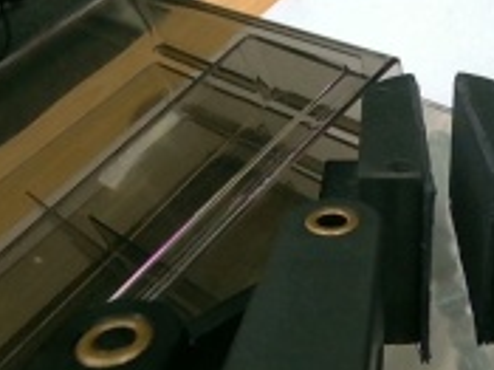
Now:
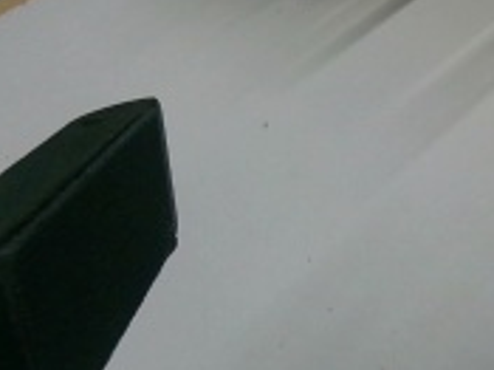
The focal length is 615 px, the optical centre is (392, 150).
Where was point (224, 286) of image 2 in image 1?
out of view
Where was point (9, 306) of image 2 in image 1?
on the gripper
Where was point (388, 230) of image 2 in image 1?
out of view
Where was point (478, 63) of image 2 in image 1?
out of view
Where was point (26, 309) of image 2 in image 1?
on the gripper
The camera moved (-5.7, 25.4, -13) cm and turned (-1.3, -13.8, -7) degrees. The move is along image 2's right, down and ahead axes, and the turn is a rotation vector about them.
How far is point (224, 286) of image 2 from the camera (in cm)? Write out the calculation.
Match in image 1: out of view, so can't triangulate
Depth ≈ 18.2 cm
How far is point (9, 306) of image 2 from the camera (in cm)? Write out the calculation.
Match in image 1: it moves with the camera, so can't triangulate
Depth ≈ 6.4 cm
